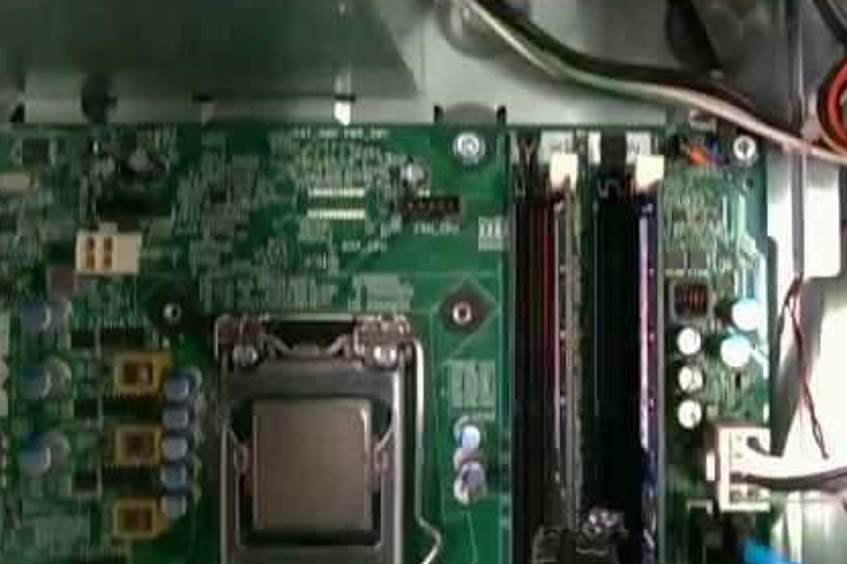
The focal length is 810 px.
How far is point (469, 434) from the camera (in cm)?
20.9
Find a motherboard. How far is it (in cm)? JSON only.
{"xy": [235, 398], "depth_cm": 20.3}
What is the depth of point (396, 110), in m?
0.220
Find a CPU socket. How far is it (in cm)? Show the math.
Location: (316, 383)
Edges: (222, 455), (404, 455)
Size in the image = 404 - 222 = 182 px
Actual size ≈ 4.5 cm
Distance from the camera = focal length · actual size / size in the image = 810 · 4.5 / 182 = 20.0 cm
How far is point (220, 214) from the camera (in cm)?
21.0
